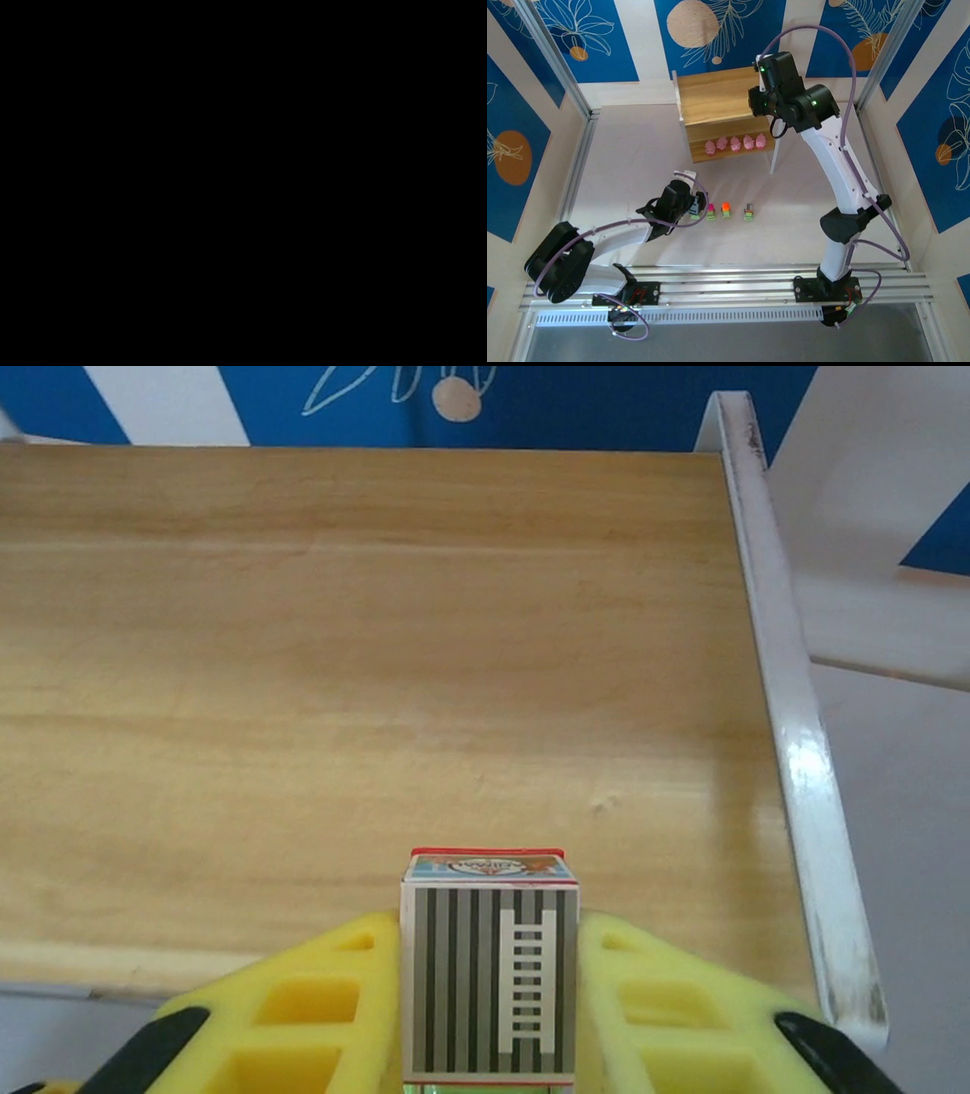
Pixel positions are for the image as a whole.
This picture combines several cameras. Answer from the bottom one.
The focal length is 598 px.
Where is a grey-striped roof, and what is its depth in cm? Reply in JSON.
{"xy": [488, 981], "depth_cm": 8.2}
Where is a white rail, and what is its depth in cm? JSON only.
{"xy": [789, 746], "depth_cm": 14.6}
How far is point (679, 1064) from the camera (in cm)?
5.8
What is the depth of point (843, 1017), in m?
0.117
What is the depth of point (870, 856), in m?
0.487
